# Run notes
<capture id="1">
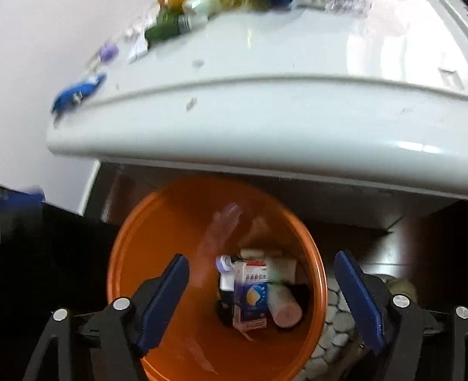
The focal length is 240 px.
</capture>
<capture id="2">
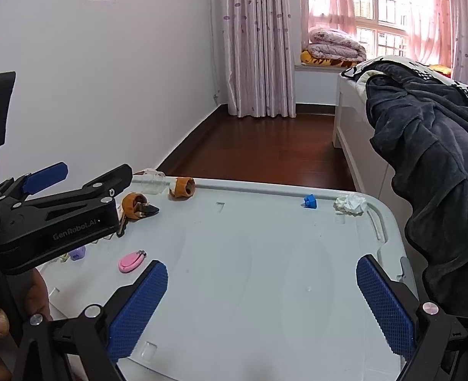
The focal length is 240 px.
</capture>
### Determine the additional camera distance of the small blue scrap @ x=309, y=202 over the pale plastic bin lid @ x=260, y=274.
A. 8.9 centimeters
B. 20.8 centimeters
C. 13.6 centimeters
A. 8.9 centimeters

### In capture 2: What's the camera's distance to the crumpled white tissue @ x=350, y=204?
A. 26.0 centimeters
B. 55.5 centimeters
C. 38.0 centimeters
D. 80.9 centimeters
C. 38.0 centimeters

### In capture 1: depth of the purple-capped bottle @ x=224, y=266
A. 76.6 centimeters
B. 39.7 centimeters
B. 39.7 centimeters

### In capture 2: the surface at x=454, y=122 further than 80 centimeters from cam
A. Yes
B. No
B. No

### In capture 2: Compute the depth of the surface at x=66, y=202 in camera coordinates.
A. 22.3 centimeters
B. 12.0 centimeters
B. 12.0 centimeters

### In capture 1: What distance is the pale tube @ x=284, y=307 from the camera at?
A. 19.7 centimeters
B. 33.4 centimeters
B. 33.4 centimeters

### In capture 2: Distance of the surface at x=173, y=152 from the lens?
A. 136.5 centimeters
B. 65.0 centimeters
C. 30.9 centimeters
A. 136.5 centimeters

